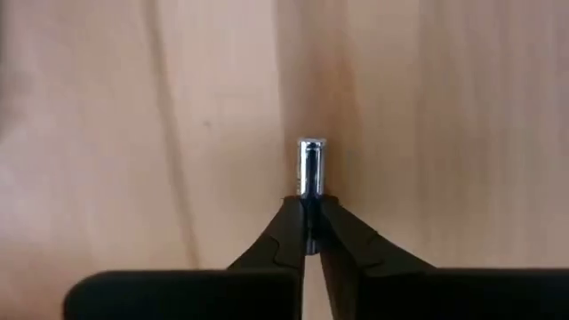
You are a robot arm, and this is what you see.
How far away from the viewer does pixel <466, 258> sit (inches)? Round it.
4 inches or so.

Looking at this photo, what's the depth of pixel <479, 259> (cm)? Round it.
Pixel <479, 259> sits about 11 centimeters away.

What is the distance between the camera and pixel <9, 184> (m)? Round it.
About 0.12 meters.

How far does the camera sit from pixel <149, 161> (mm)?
It's roughly 112 millimeters from the lens.

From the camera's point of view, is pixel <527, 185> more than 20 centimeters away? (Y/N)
N.

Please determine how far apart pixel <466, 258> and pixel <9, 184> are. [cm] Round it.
That's roughly 19 centimeters.

